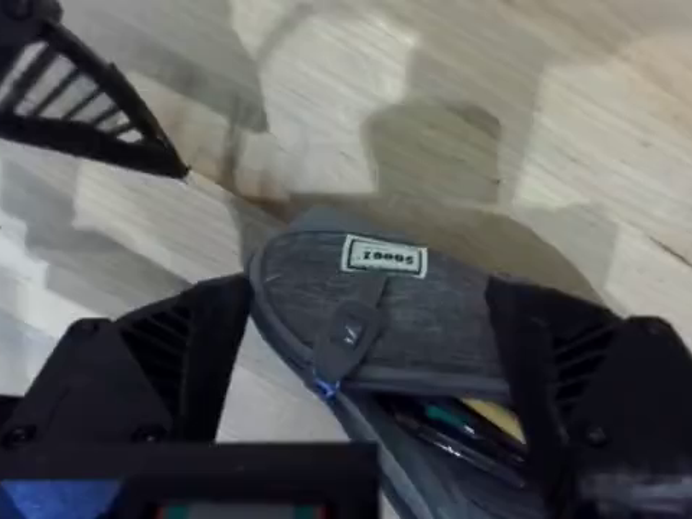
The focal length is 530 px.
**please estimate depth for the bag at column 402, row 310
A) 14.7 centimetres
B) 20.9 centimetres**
B

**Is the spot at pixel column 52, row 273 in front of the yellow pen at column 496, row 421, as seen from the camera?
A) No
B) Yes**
A

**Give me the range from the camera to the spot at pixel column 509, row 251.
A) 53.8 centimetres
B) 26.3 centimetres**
B

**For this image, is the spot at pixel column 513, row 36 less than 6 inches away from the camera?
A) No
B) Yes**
A

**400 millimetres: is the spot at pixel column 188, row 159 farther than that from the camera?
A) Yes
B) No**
B

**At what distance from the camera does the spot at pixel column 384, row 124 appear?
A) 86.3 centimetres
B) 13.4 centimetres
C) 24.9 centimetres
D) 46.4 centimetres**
C

